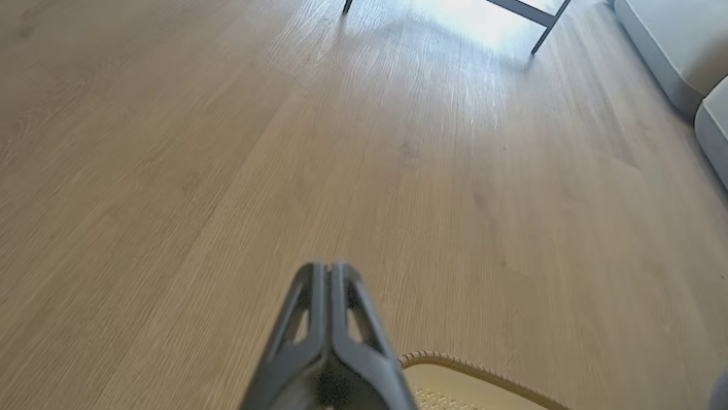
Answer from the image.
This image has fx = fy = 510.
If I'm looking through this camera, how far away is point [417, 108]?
114.2cm.
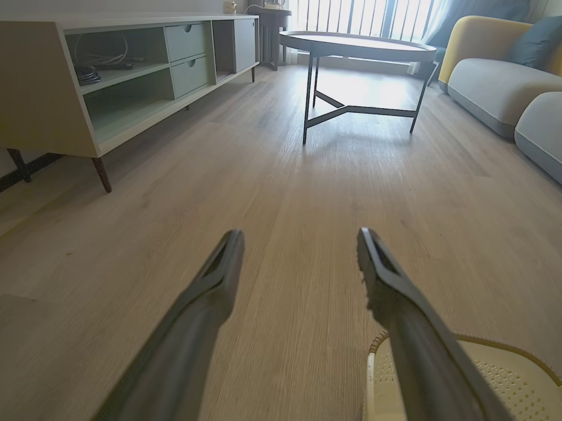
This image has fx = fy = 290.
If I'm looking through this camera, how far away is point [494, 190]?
108.9cm.
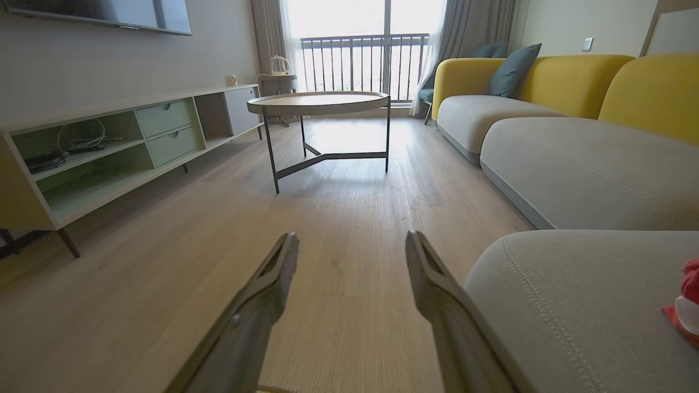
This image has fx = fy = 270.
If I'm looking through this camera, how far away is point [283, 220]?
121.1cm.
